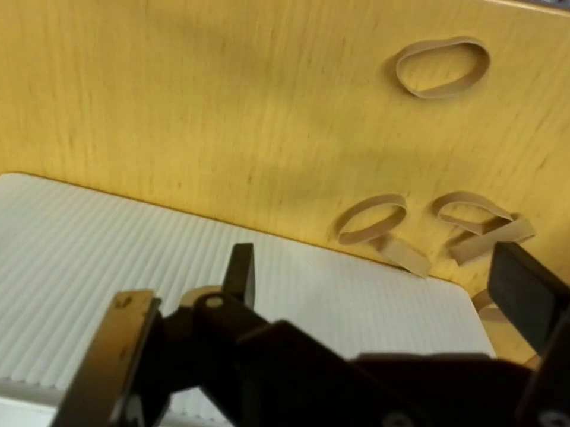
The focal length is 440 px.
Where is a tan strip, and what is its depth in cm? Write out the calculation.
Location: (449, 89)
Opposite edges: (396, 73), (489, 63)
Size in the image = √((489 − 396)² + (73 − 63)²) = 94 px
Physical size ≈ 5.1 cm
Distance = focal length × physical size / size in the image = 440 × 5.1 / 94 = 23.9 cm
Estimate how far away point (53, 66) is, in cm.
25.9
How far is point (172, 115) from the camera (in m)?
0.273
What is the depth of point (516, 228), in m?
0.300
